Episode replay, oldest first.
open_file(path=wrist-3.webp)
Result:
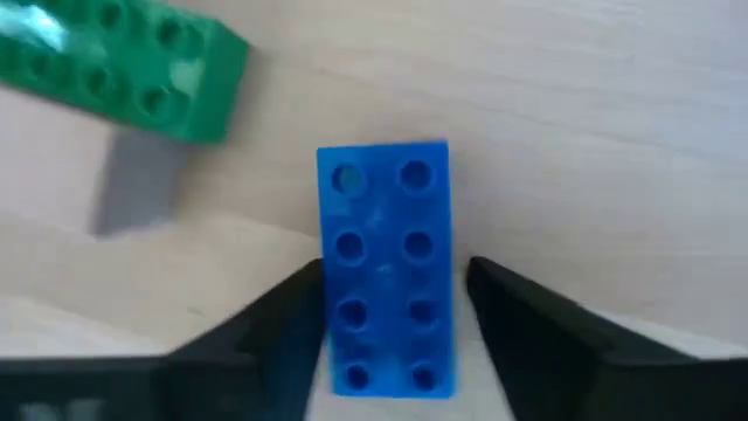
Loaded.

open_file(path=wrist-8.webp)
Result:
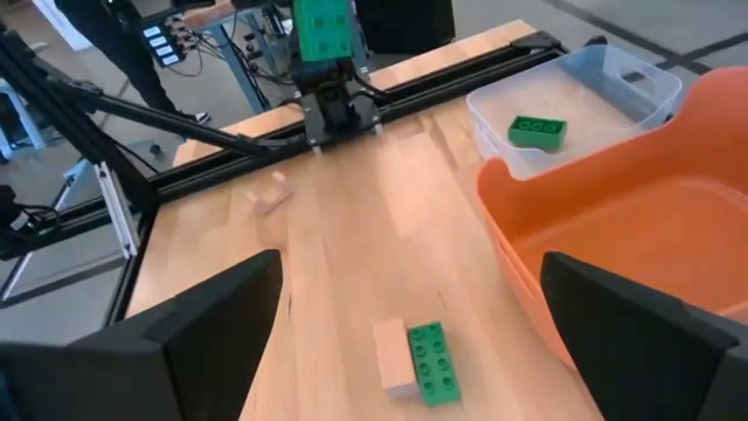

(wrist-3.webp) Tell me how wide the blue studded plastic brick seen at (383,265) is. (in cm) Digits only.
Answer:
3.1
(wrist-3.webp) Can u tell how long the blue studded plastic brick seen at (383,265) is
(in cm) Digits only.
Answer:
6.3
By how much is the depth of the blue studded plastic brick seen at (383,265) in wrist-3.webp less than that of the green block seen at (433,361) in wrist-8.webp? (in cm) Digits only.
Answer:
23.3
